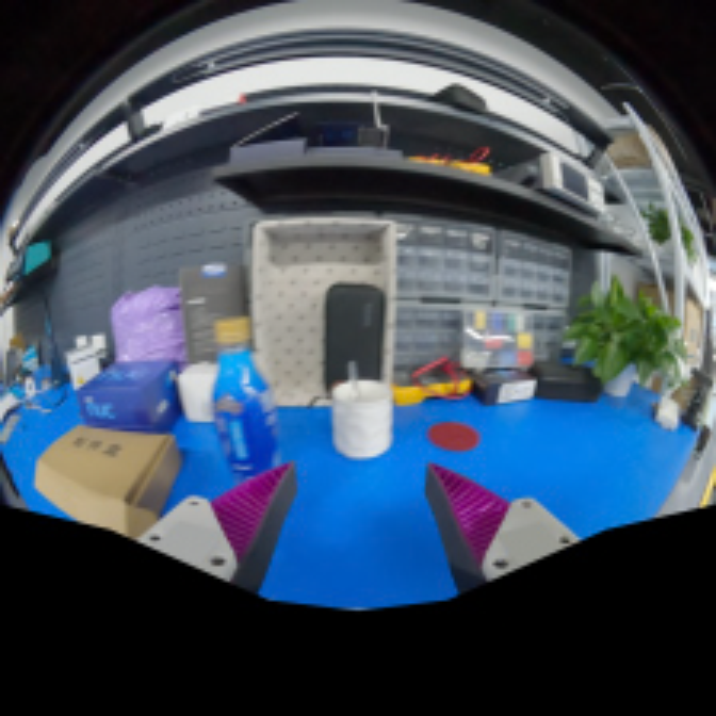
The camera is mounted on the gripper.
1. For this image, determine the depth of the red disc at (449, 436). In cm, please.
roughly 43.5 cm
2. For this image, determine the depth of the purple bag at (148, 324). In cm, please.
roughly 46.9 cm
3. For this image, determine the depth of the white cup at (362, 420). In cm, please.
roughly 36.3 cm
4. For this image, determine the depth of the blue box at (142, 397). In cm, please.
roughly 33.4 cm
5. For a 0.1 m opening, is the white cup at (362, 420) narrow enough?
yes
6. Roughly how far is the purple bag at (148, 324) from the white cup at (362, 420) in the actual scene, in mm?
roughly 495 mm
